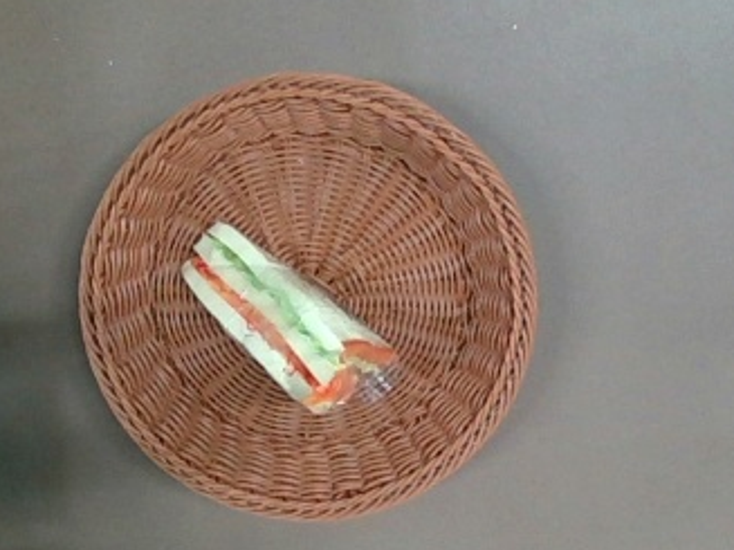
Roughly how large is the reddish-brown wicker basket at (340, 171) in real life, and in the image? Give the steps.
Real size ≈ 29.0 cm
Edge pixels: (81, 296), (535, 296)
Apparent size = 535 - 81 = 454 px
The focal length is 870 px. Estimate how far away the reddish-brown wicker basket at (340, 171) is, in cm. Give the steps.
Depth = focal length × real size / apparent size = 870 × 29.0 / 454 = 55.6 cm
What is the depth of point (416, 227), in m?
0.583
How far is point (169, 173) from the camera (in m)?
0.557
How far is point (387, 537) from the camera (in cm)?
65.8
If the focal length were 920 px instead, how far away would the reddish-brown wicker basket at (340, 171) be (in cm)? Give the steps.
Depth = focal length × real size / apparent size = 920 × 29.0 / 454 = 58.8 cm
